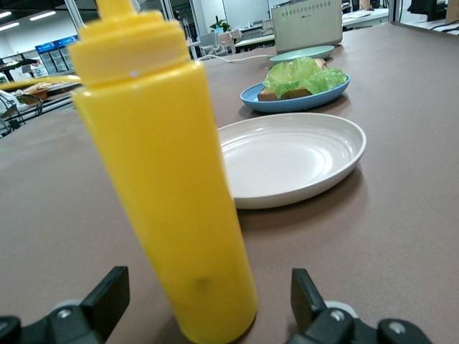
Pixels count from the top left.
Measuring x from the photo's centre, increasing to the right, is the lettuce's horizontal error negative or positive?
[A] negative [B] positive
[B] positive
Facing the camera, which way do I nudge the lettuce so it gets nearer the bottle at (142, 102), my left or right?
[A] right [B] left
[A] right
